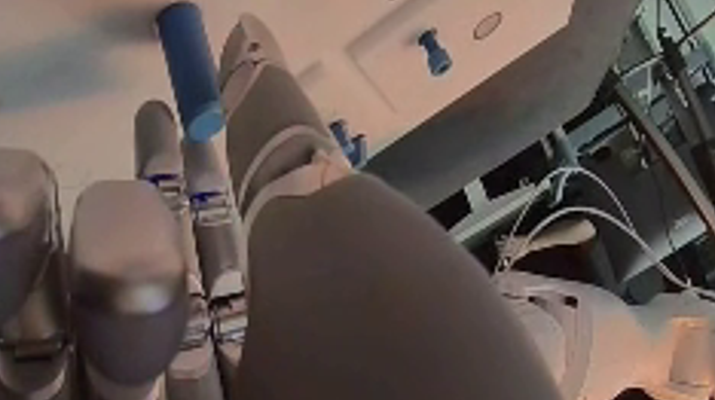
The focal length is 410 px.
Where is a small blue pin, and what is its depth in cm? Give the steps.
Location: (184, 62)
Endpoints: (175, 5), (208, 138)
Size in the image = sqrt((208 - 175)**2 + (138 - 5)**2) = 137 px
Actual size ~ 4.5 cm
Distance = focal length * actual size / size in the image = 410 * 4.5 / 137 = 13.5 cm
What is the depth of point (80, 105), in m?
0.159
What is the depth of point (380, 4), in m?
0.198
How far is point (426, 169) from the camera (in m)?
0.505
